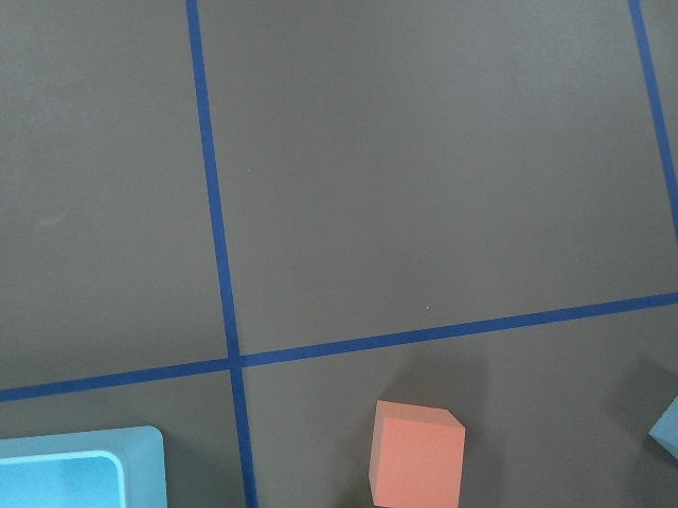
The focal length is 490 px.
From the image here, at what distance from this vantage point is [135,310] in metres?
0.416

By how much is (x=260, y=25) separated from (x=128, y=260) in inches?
9.30

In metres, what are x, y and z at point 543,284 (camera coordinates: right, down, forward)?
(0.177, 0.024, 0.425)

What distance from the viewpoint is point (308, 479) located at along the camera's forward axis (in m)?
0.408

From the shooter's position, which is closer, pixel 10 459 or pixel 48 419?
pixel 10 459

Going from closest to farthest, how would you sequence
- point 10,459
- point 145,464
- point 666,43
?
point 10,459 → point 145,464 → point 666,43

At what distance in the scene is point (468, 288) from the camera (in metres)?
0.423

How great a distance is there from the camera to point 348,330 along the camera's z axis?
41.8 cm

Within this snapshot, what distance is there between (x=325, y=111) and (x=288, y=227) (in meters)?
0.107

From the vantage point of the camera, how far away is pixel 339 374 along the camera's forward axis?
1.362 feet

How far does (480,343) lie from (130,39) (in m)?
0.404

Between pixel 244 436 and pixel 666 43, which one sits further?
pixel 666 43

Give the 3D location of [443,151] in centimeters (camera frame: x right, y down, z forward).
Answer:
(9.1, -9.2, 43.1)

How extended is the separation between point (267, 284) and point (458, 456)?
0.658 ft

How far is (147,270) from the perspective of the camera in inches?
16.48

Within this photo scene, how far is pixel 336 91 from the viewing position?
1.421 ft

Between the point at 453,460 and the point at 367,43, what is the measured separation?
1.148 feet

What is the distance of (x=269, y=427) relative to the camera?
41.1 cm

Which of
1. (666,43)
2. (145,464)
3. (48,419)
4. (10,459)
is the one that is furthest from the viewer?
(666,43)

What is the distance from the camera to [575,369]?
419 mm

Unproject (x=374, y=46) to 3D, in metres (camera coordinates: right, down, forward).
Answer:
(0.031, -0.187, 0.437)

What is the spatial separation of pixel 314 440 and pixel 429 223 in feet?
0.684

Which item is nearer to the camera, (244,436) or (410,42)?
(244,436)
